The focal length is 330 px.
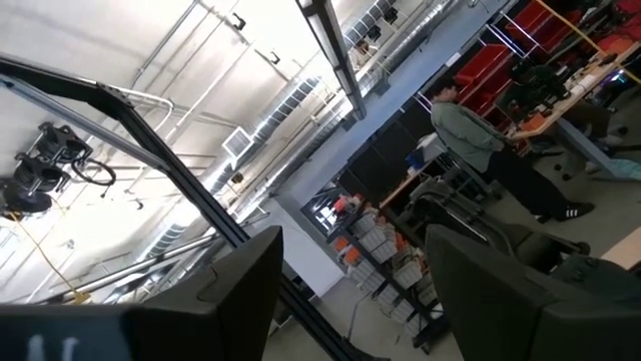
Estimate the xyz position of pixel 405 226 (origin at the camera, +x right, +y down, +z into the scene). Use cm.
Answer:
(90.5, 47.6, 349.7)

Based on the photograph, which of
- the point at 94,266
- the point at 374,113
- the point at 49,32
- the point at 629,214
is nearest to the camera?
the point at 49,32

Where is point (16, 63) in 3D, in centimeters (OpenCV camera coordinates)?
(-46.4, -18.0, 48.6)

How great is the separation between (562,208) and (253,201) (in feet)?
11.904

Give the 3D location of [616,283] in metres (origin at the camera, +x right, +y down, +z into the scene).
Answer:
(0.316, 0.108, 0.342)

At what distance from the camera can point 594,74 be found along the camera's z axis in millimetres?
2031

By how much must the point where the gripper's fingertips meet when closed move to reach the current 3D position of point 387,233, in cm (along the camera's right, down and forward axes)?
(53.1, 40.2, 256.1)

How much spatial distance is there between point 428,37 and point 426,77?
58.0 centimetres

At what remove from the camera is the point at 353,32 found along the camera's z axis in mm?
3469

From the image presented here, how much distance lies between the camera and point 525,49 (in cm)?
357.5

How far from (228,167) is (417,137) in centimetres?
245.8

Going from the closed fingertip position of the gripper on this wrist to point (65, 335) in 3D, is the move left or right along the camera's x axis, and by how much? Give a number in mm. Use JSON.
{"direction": "left", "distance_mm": 39}

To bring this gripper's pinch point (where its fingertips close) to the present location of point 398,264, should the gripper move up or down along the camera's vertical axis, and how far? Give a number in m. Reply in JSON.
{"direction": "down", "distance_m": 0.661}

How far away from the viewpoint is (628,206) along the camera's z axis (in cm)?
206.0

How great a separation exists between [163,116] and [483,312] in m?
3.112

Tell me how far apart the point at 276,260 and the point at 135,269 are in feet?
13.507

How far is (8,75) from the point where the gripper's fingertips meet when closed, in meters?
0.624

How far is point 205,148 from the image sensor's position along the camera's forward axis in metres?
3.711

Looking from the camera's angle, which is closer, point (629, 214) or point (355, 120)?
point (629, 214)

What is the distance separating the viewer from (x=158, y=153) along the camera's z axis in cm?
64.2

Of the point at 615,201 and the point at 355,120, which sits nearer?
the point at 615,201

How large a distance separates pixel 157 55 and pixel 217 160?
1.613 meters

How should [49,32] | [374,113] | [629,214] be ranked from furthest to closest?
1. [374,113]
2. [629,214]
3. [49,32]

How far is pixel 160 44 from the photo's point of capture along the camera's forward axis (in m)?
2.218

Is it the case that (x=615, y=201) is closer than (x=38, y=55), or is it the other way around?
(x=38, y=55)

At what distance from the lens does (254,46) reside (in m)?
2.954

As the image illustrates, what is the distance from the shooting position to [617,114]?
121.48 inches
